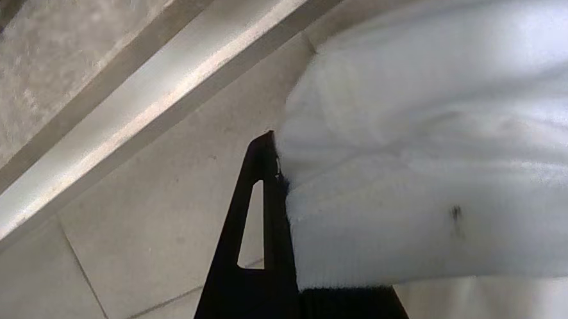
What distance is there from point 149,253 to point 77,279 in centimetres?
20.7

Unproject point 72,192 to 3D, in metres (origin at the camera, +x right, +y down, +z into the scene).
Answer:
(-0.360, 0.056, 0.672)

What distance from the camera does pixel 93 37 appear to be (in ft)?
1.007

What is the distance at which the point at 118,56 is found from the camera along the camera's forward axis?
0.307 meters

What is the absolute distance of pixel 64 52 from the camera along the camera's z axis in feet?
1.049

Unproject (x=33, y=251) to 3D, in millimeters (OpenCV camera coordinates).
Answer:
(-521, 191, 811)

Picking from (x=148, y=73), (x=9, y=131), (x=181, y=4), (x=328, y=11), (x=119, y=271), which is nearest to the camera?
(x=181, y=4)

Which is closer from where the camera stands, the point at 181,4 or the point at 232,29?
the point at 181,4

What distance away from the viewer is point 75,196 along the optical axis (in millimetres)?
712

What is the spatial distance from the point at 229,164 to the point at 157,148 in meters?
0.128

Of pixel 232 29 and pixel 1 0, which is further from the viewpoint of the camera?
pixel 232 29

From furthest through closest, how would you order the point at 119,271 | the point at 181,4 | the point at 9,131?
the point at 119,271
the point at 9,131
the point at 181,4

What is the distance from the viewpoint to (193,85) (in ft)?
1.661

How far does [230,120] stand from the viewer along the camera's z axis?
59.1cm

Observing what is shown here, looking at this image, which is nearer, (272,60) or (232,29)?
(232,29)

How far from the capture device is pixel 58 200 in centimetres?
68.1

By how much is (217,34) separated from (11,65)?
199 mm

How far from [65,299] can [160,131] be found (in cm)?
46.1

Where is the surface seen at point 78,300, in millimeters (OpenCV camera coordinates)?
(-413, 282, 791)

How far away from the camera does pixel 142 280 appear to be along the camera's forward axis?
71.7cm

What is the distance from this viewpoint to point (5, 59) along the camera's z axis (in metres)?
0.343

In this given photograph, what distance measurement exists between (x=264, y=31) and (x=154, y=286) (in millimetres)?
485

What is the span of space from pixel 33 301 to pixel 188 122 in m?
0.590
